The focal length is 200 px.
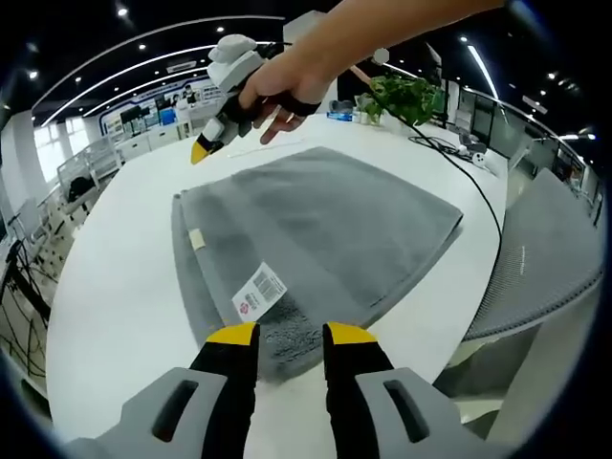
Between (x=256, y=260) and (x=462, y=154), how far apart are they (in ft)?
2.880

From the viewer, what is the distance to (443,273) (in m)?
0.187

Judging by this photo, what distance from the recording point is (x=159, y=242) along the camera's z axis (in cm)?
23.9

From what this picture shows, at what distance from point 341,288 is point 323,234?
0.077m

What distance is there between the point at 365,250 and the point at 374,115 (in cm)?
83.7

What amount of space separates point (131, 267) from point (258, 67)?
0.314m

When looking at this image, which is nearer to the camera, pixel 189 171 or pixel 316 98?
pixel 316 98

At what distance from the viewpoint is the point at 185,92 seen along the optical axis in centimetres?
429.6

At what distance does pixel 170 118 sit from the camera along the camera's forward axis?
2.343 metres

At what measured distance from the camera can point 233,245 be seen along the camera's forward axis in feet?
0.727

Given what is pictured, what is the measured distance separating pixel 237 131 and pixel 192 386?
0.328 meters

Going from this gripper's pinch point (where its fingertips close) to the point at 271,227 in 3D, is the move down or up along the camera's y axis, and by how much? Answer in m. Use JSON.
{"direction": "up", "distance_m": 0.056}

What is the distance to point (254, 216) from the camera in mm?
268

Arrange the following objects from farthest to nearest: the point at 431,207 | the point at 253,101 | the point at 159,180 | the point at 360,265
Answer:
the point at 159,180, the point at 431,207, the point at 253,101, the point at 360,265

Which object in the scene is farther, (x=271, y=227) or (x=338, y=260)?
(x=271, y=227)

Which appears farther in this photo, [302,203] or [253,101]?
[302,203]

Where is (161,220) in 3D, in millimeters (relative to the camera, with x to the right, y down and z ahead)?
(-237, -19, 282)

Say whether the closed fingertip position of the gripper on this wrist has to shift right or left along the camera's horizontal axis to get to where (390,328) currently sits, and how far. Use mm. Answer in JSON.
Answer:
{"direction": "right", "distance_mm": 79}

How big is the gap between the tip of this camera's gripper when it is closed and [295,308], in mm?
35

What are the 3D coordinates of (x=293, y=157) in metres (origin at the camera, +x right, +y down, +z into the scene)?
(-0.019, -0.165, 0.428)

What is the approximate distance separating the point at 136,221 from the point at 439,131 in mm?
1753

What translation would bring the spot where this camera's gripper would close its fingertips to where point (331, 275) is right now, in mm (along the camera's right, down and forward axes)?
(31, -9, 63)

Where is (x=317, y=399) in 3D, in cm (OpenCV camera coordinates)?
(1.1, 11.7, 10.5)

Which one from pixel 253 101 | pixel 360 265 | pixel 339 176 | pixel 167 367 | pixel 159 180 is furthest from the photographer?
pixel 159 180

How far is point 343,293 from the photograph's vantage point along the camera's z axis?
17.2cm

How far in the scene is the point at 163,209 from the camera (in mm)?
307

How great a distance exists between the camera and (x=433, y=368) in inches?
4.34
